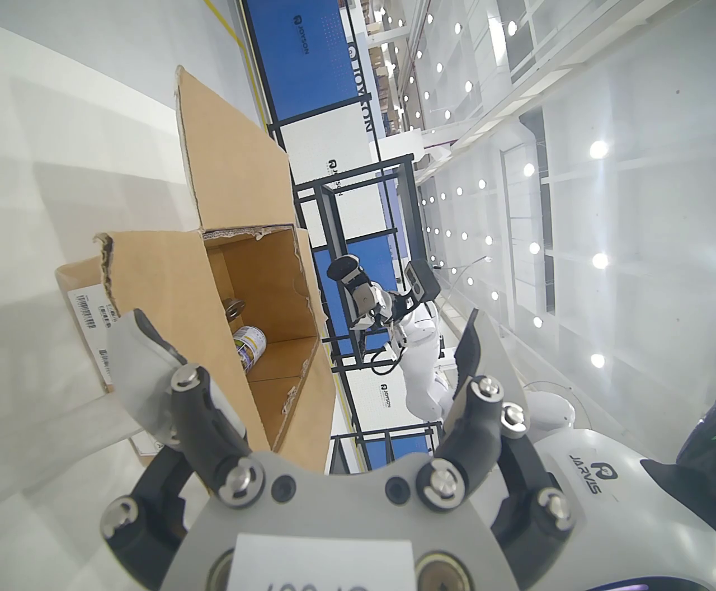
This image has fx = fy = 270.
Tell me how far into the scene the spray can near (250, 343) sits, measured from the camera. about 44.6 cm
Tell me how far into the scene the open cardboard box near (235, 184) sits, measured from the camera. about 25.8 cm
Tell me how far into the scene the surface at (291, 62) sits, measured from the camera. about 269.7 cm
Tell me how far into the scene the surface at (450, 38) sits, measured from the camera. about 442.4 cm
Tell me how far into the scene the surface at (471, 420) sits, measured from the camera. about 7.1 cm
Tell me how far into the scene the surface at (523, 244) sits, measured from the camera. about 475.4 cm
